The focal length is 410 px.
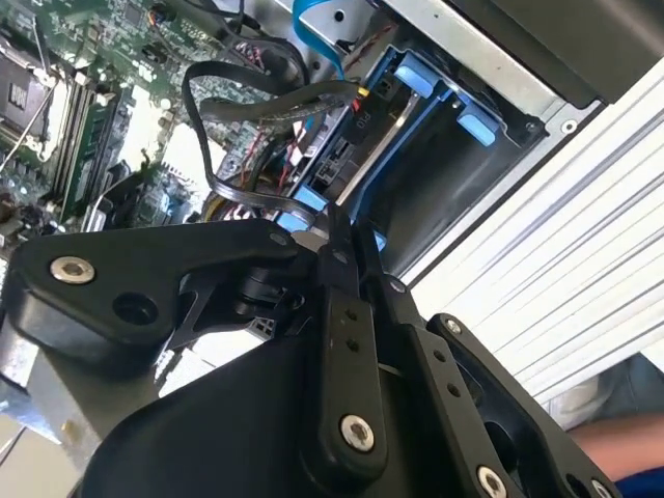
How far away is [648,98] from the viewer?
281mm

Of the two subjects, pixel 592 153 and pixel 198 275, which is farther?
pixel 592 153

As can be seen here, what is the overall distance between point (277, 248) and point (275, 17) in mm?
242

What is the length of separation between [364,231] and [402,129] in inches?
2.40

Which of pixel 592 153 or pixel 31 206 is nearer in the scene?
pixel 592 153

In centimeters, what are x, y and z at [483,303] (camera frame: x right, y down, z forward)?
(15.1, 5.5, 40.3)

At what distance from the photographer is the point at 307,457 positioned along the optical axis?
64mm

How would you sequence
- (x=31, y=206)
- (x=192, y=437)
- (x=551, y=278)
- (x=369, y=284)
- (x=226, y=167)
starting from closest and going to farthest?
(x=192, y=437)
(x=369, y=284)
(x=226, y=167)
(x=551, y=278)
(x=31, y=206)

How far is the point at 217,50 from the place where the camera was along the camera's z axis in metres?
0.30

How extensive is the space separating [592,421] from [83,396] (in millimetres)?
781

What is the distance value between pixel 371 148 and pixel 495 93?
5.4 cm

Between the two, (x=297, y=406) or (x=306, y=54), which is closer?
(x=297, y=406)

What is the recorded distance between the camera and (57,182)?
38.7 centimetres

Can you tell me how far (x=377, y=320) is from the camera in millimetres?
116

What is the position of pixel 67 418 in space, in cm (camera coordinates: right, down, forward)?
(-4.1, 2.7, 6.4)

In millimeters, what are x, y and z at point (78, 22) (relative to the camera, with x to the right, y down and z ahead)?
(-192, -172, 310)

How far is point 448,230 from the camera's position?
0.18 metres

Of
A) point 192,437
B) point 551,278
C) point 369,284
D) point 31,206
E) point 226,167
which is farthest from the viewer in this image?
point 31,206

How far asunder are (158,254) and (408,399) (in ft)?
0.20

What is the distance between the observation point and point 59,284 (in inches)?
2.64

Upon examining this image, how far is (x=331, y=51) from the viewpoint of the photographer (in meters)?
0.20

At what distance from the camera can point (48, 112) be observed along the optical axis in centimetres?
35.4

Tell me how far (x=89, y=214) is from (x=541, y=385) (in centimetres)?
47.1
